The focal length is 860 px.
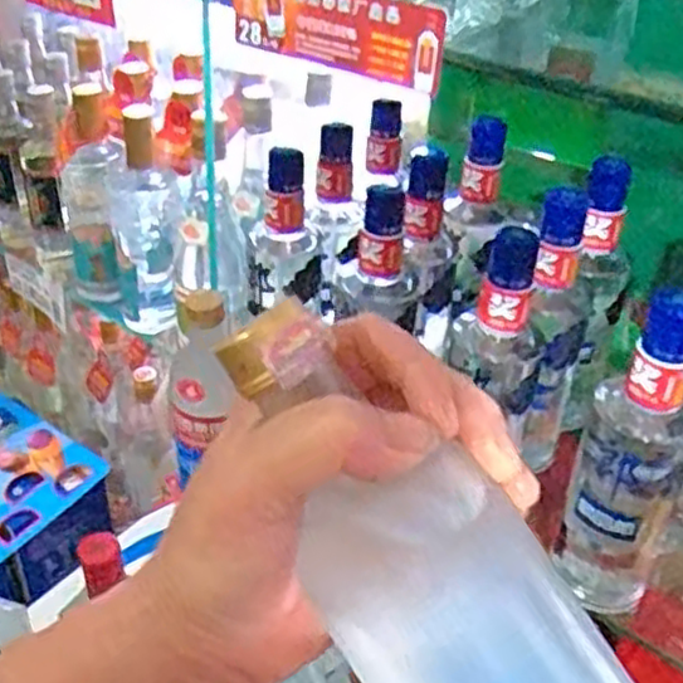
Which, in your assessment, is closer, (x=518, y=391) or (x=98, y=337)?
(x=518, y=391)

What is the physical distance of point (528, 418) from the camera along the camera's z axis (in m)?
0.743

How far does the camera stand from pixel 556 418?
30.07 inches

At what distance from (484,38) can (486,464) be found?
405 mm

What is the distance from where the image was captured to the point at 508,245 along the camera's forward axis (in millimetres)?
617

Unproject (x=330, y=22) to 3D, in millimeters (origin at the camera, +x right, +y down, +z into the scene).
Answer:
(-7, -221, 578)

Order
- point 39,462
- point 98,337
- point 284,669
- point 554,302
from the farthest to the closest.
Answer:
1. point 98,337
2. point 39,462
3. point 554,302
4. point 284,669

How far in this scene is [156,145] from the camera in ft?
2.765

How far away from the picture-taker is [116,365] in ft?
3.815

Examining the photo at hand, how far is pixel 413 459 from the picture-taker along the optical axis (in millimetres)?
249

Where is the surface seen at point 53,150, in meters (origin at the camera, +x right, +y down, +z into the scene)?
(-0.309, -0.204, 0.879)

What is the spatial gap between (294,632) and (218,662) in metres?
0.026

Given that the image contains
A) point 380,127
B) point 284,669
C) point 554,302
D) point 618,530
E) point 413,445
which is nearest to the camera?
point 413,445

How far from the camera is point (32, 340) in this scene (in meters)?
1.206

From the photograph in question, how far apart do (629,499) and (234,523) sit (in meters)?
0.429

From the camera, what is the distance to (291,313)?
25.5 centimetres

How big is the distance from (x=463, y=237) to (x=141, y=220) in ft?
1.045

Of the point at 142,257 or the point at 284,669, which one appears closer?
the point at 284,669

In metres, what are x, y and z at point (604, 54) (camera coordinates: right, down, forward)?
(0.213, -0.235, 0.708)

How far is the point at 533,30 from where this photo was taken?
0.646 m

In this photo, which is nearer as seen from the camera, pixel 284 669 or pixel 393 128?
pixel 284 669

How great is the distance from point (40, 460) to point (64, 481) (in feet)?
0.158

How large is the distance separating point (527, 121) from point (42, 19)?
0.647m
